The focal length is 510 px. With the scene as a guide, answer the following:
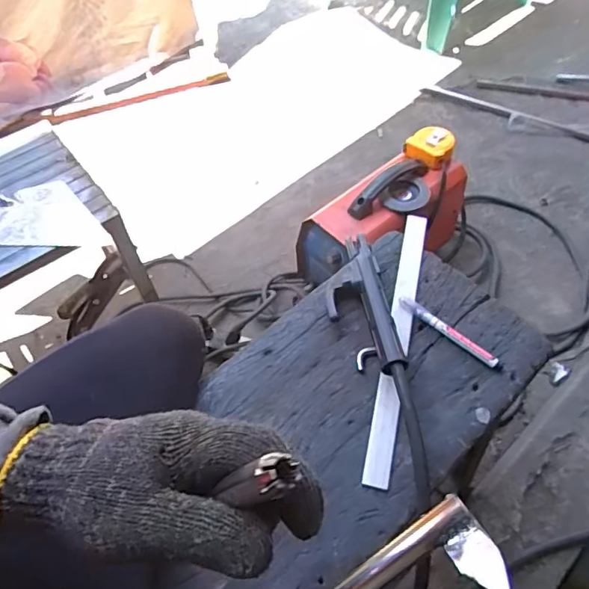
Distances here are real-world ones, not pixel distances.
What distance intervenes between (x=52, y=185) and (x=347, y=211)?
48.5cm

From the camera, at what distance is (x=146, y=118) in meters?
1.493

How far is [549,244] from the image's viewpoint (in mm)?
1169

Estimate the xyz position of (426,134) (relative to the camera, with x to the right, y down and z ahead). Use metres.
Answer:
(0.252, -0.305, 0.980)

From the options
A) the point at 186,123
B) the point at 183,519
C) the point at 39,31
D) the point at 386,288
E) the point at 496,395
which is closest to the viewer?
the point at 183,519

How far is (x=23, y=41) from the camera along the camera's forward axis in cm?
130.8

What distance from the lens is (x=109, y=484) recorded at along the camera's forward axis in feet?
0.848

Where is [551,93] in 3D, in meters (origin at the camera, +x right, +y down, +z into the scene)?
(0.720, -0.565, 1.440)

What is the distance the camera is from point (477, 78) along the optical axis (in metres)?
1.494

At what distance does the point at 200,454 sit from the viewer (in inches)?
10.47

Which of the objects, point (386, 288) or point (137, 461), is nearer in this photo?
point (137, 461)

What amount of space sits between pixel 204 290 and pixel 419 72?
940mm

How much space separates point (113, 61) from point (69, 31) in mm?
146

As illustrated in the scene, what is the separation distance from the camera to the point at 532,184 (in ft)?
4.152

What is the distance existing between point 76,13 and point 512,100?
1196 mm

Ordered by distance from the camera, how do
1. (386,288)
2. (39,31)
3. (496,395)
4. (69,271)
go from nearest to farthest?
(496,395)
(386,288)
(69,271)
(39,31)

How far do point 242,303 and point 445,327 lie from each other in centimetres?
56.6

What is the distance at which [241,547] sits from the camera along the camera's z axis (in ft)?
0.798

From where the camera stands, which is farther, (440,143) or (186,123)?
(186,123)

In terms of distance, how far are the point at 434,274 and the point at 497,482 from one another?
38.0 cm

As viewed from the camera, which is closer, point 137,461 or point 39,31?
point 137,461

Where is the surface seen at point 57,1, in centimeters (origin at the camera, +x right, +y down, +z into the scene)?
(-59.7, -73.8, 129.5)
